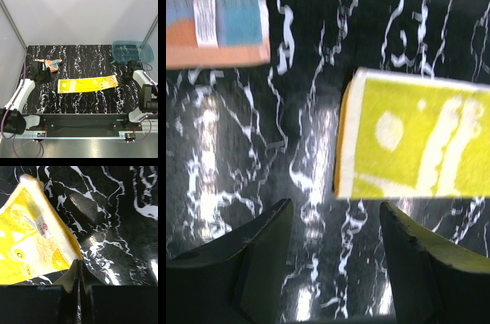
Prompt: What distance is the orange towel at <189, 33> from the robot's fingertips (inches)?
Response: 7.2

